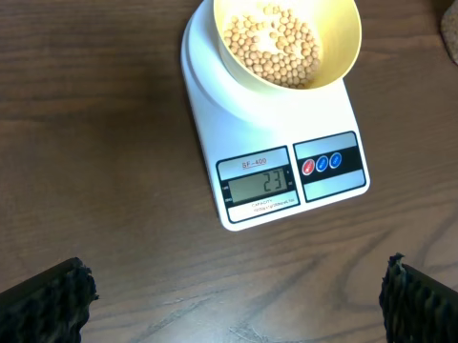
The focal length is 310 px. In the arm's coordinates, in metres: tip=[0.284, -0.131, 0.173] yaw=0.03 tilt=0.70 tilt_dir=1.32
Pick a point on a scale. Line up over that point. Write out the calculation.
Scale: at (209, 113)
Going straight down, the gripper lands at: (189, 254)
Gap right in the image ~ 0.009 m
Gap up in the image ~ 0.119 m
Image right, in the arm's axes = (cos(yaw), sin(yaw)) = (cos(0.03), sin(0.03)) = (1.000, 0.030)
Image up, in the arm's axes = (-sin(yaw), cos(yaw)) = (-0.030, 1.000)
Move = gap right * image right + gap up * image up = 0.009 * (1.000, 0.030) + 0.119 * (-0.030, 1.000) = (0.005, 0.119) m
New position = tip + move = (0.284, -0.131) + (0.005, 0.119) = (0.289, -0.012) m
Length of the move = sqrt(0.005**2 + 0.119**2) = 0.119 m
Lined up to begin with (within 0.02 m)? 0.119 >= 0.02, so no
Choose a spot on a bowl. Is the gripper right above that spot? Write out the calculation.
Bowl: at (343, 38)
Going straight down, the gripper lands at: (189, 254)
Gap right in the image ~ 0.112 m
Gap up in the image ~ 0.179 m
Image right, in the arm's axes = (cos(yaw), sin(yaw)) = (cos(0.03), sin(0.03)) = (1.000, 0.030)
Image up, in the arm's axes = (-sin(yaw), cos(yaw)) = (-0.030, 1.000)
Move = gap right * image right + gap up * image up = 0.112 * (1.000, 0.030) + 0.179 * (-0.030, 1.000) = (0.107, 0.182) m
New position = tip + move = (0.284, -0.131) + (0.107, 0.182) = (0.391, 0.051) m
Length of the move = sqrt(0.107**2 + 0.182**2) = 0.211 m
Lined up (within 0.02 m)? 0.211 >= 0.02, so no
